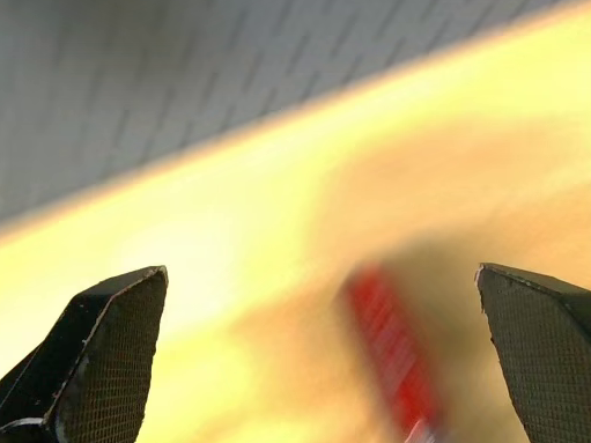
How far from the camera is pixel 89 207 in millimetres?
267

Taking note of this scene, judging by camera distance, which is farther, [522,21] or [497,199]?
[522,21]

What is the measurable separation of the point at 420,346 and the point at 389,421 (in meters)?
0.03

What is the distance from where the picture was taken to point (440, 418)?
0.17 meters

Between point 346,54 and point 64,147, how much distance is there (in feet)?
0.54

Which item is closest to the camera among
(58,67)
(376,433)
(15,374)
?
(15,374)

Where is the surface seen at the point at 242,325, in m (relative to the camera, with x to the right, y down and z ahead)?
(-0.025, 0.048, 0.208)

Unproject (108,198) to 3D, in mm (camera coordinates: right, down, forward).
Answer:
(-111, -14, 267)

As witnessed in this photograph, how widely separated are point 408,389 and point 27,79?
212mm

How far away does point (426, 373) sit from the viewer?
0.579ft

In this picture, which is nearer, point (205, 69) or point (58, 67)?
point (58, 67)

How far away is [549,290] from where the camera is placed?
0.08 m

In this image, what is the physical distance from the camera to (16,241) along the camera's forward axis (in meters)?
0.27

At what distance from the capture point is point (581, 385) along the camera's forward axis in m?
0.07

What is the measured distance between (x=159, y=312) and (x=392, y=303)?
4.67 inches

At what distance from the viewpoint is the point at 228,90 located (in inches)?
9.97

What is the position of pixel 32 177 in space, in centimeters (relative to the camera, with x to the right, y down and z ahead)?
(-15.2, -2.6, 26.0)

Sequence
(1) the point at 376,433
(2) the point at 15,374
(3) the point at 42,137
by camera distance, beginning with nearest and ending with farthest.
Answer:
1. (2) the point at 15,374
2. (1) the point at 376,433
3. (3) the point at 42,137

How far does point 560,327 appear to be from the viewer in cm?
7.5

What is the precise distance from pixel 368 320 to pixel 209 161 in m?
0.13

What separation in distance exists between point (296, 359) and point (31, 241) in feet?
0.59

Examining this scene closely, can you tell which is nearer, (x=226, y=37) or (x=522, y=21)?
(x=226, y=37)

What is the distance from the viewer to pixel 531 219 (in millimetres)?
202
